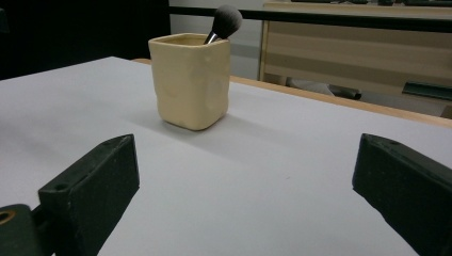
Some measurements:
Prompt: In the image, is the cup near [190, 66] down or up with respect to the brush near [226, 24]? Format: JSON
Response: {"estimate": "down"}

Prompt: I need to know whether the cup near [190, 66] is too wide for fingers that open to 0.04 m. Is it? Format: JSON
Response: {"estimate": true}

